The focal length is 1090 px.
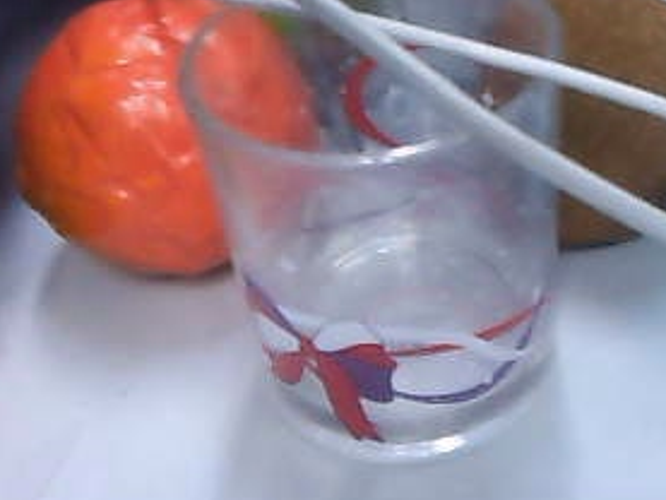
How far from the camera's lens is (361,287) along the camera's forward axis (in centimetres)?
22.1

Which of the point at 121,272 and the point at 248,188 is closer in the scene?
the point at 248,188

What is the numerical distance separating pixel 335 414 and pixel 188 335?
0.062m

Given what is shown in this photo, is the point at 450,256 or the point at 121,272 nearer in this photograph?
the point at 450,256

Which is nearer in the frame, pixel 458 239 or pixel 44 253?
pixel 458 239

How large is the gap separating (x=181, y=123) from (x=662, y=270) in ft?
0.431

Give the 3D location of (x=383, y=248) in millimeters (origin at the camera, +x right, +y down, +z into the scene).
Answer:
(10, 0, 213)

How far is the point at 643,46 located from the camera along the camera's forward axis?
0.257 metres

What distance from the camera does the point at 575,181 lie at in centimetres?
19.9

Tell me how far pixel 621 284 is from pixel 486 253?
8.1 cm

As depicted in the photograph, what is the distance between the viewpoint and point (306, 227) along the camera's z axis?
8.36 inches

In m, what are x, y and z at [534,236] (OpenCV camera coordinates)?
(0.043, -0.003, 0.230)

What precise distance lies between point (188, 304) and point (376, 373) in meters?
0.085

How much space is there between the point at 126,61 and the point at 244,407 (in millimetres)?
90

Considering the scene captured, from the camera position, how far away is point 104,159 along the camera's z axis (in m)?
0.268

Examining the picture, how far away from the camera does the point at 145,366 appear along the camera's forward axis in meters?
0.293

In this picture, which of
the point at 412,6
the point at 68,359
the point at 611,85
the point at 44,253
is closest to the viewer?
the point at 611,85

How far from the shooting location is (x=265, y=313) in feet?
0.790

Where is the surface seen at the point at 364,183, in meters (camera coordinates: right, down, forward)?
(0.006, -0.012, 0.201)

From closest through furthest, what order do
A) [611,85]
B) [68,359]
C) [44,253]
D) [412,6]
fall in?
[611,85] < [412,6] < [68,359] < [44,253]

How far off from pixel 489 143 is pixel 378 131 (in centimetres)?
7.3

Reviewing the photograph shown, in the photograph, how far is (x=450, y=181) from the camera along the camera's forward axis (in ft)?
0.669

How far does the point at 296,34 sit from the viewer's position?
0.254m
